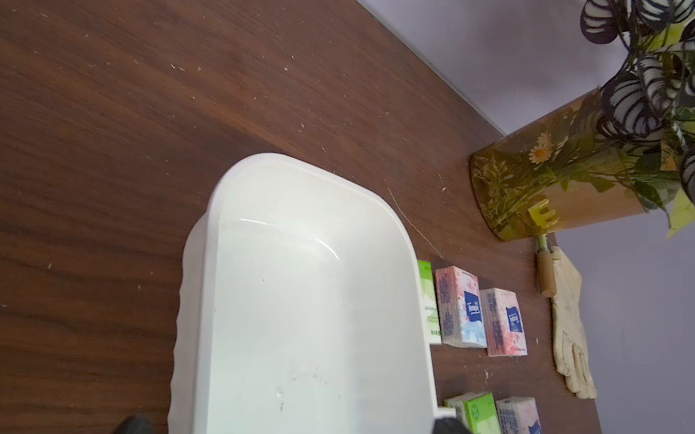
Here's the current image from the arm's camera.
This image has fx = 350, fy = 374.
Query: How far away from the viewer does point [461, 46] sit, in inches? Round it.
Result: 21
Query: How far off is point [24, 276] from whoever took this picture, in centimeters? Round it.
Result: 14
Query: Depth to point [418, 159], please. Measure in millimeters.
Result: 444
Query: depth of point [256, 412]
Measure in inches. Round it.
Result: 8
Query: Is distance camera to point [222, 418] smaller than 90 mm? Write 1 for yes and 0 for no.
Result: 0
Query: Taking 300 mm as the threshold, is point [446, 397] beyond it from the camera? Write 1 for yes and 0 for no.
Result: 1
